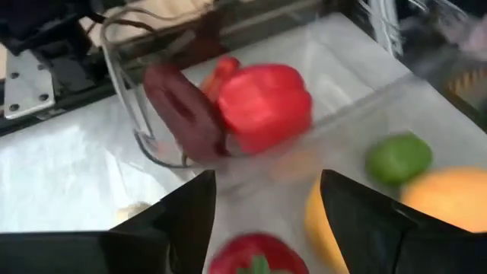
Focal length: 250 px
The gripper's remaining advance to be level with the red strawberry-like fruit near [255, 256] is 1.4 centimetres.
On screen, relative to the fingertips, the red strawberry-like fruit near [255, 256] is lower.
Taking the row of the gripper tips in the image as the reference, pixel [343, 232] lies below it.
